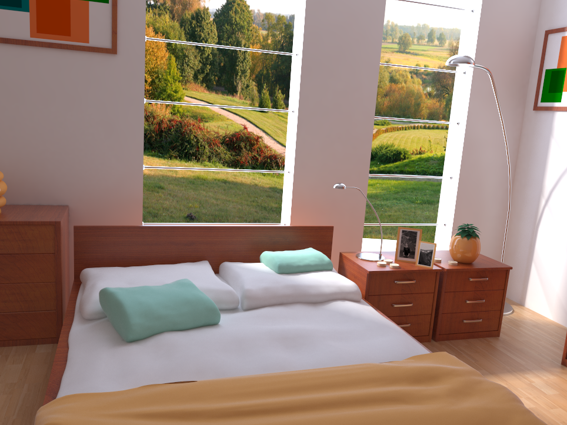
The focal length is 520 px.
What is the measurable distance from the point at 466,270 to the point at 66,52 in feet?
7.94

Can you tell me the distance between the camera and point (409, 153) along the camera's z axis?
211 inches

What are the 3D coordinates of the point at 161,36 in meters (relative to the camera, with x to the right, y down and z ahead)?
(-1.11, -1.60, 4.77)

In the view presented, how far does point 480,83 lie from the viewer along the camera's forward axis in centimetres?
347

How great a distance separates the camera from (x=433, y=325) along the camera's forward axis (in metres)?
2.92

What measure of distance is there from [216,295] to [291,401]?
90 cm

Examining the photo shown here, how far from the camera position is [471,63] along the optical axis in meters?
2.93

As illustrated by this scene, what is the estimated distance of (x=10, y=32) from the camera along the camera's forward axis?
8.57 ft

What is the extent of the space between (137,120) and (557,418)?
2.49 m

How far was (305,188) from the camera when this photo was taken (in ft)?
10.7

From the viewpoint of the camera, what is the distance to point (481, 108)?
3.51m

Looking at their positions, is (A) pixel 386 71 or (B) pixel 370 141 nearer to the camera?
(B) pixel 370 141

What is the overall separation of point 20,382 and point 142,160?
1.29m

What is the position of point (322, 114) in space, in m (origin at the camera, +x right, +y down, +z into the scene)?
(0.24, -0.60, 3.19)

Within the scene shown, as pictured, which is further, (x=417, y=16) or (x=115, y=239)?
(x=417, y=16)

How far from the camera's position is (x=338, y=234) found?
3376 millimetres

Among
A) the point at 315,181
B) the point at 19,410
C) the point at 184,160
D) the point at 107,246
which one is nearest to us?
the point at 19,410

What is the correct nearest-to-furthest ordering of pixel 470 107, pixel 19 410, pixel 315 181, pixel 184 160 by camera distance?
pixel 19 410 → pixel 315 181 → pixel 470 107 → pixel 184 160

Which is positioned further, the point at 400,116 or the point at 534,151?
the point at 400,116

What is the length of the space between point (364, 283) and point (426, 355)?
0.80 m

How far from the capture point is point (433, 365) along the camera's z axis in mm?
1827

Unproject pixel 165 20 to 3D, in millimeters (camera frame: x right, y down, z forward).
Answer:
(-1071, -1746, 4758)

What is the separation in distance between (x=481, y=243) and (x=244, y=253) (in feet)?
5.95
